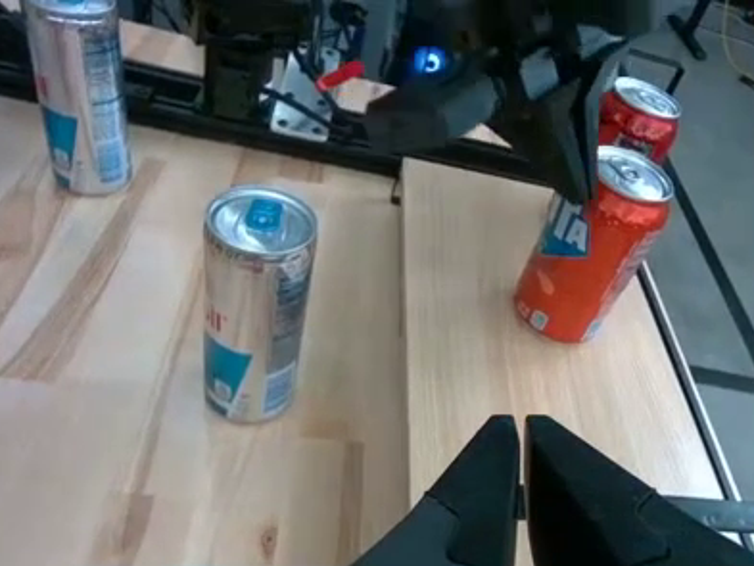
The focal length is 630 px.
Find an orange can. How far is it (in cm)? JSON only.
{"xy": [597, 242], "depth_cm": 37.7}
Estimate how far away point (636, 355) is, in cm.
44.6
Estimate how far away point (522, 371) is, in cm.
40.3
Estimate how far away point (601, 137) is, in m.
0.46
